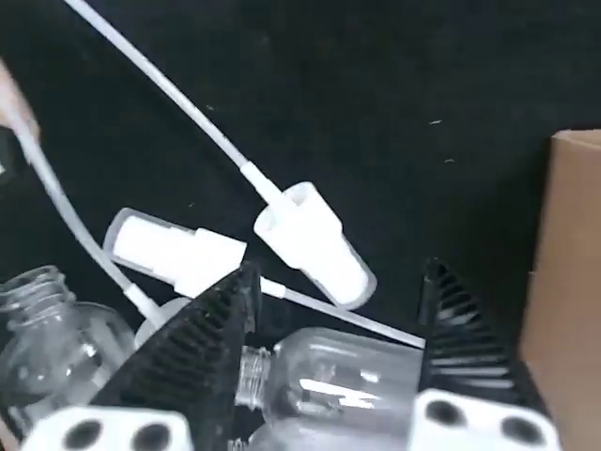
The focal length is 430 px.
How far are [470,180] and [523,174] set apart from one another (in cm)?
1.8

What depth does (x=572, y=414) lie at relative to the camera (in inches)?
5.36

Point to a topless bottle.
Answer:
(338, 377)

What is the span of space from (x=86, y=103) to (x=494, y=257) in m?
0.15

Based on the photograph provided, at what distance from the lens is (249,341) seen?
16.4 centimetres

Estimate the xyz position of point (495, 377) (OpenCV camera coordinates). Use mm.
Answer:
(41, 32, 88)

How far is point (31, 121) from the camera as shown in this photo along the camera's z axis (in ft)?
0.44

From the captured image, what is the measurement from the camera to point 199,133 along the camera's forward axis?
136mm

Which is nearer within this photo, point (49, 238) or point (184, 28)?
point (184, 28)

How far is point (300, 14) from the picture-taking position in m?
0.12

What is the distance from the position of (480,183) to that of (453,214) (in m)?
0.01

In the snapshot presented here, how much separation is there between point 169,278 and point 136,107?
57mm

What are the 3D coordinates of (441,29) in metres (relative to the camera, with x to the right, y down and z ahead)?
(0.043, -0.056, 0.127)

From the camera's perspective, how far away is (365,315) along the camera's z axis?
16.1 cm

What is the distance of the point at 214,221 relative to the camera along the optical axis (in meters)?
0.15

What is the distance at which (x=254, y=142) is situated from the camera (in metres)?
0.14
